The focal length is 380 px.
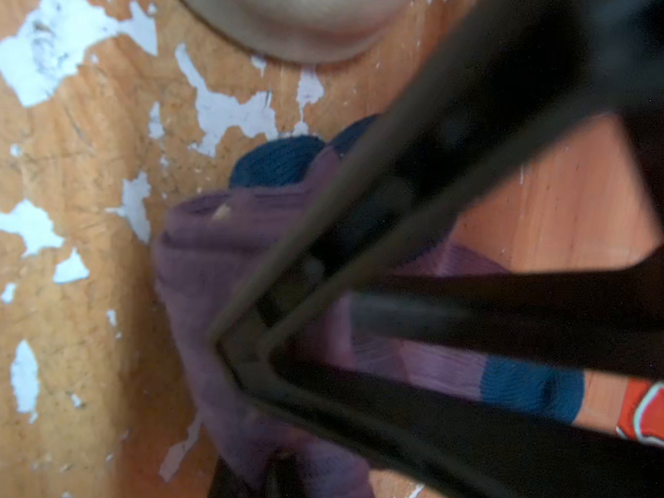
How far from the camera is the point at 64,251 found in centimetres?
6.8

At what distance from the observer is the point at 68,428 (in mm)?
76

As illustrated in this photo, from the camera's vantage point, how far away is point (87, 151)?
67 millimetres

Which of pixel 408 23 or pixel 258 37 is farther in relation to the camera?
pixel 408 23

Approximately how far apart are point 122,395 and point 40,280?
3.3 centimetres

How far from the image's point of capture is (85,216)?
0.228ft

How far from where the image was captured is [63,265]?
68 millimetres

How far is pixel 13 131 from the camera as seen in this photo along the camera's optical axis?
0.190 feet

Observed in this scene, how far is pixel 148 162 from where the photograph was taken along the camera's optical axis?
7.6cm

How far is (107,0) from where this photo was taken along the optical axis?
64 millimetres

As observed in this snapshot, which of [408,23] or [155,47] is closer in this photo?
[155,47]

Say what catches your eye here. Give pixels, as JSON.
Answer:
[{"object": "purple sock", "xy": [203, 267]}]

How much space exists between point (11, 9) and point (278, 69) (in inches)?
2.31

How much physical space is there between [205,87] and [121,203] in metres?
0.03

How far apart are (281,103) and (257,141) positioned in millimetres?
12

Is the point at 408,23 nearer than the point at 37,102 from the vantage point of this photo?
No

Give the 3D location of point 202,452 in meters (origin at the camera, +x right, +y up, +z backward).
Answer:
(-0.037, -0.054, -0.104)

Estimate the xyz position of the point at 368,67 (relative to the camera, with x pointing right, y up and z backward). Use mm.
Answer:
(10, 53, -119)
